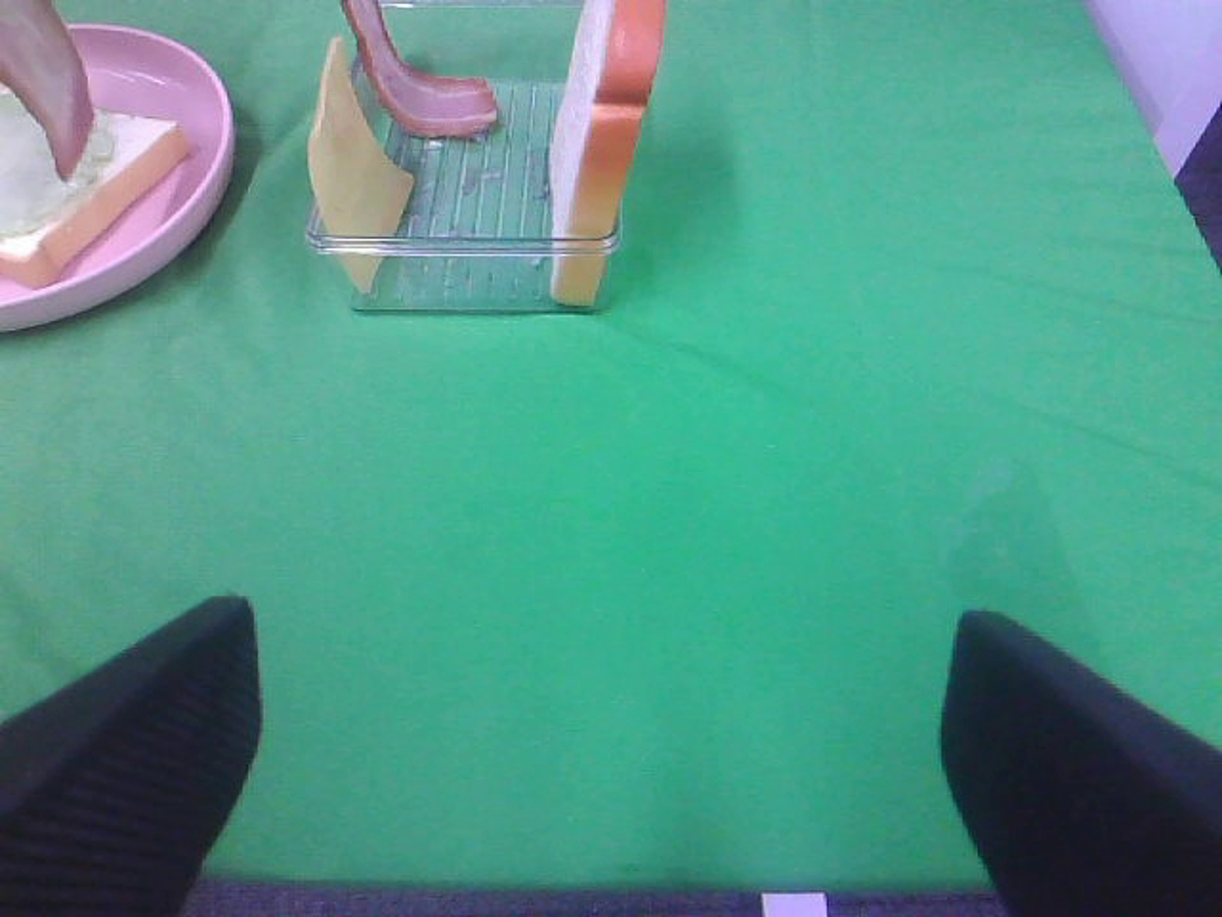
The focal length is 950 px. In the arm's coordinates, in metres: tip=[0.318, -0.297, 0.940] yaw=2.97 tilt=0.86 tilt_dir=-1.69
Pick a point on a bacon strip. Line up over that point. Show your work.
Bacon strip: at (41, 62)
Where the gripper would land: (637, 837)
Error right in the image ≈ -0.237 m
Error up in the image ≈ 0.288 m
Image right, in the arm's axes = (cos(yaw), sin(yaw)) = (cos(2.97), sin(2.97)) = (-0.985, 0.171)
Image up, in the arm's axes = (-sin(yaw), cos(yaw)) = (-0.171, -0.985)
Move = error right * image right + error up * image up = -0.237 * (-0.985, 0.171) + 0.288 * (-0.171, -0.985) = (0.184, -0.324) m
Target = tip + move = (0.318, -0.297) + (0.184, -0.324) = (0.502, -0.621) m
Distance to move = sqrt(0.184^2 + (-0.324)^2) = 0.373 m
Lined up before moving (within 0.02 m)? 0.373 >= 0.02, so no
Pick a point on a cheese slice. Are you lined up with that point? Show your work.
Cheese slice: at (363, 191)
Where the gripper would land: (637, 837)
Error right in the image ≈ -0.119 m
Error up in the image ≈ 0.271 m
Image right, in the arm's axes = (cos(yaw), sin(yaw)) = (cos(2.97), sin(2.97)) = (-0.985, 0.171)
Image up, in the arm's axes = (-sin(yaw), cos(yaw)) = (-0.171, -0.985)
Move = error right * image right + error up * image up = -0.119 * (-0.985, 0.171) + 0.271 * (-0.171, -0.985) = (0.071, -0.287) m
Target = tip + move = (0.318, -0.297) + (0.071, -0.287) = (0.389, -0.584) m
Distance to move = sqrt(0.071^2 + (-0.287)^2) = 0.296 m
Lined up (within 0.02 m)? 0.296 >= 0.02, so no
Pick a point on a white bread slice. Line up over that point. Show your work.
White bread slice: at (617, 48)
Where the gripper would land: (637, 837)
Error right in the image ≈ -0.001 m
Error up in the image ≈ 0.252 m
Image right, in the arm's axes = (cos(yaw), sin(yaw)) = (cos(2.97), sin(2.97)) = (-0.985, 0.171)
Image up, in the arm's axes = (-sin(yaw), cos(yaw)) = (-0.171, -0.985)
Move = error right * image right + error up * image up = -0.001 * (-0.985, 0.171) + 0.252 * (-0.171, -0.985) = (-0.042, -0.248) m
Target = tip + move = (0.318, -0.297) + (-0.042, -0.248) = (0.276, -0.545) m
Distance to move = sqrt((-0.042)^2 + (-0.248)^2) = 0.252 m
Lined up before moving (within 0.02 m)? 0.252 >= 0.02, so no
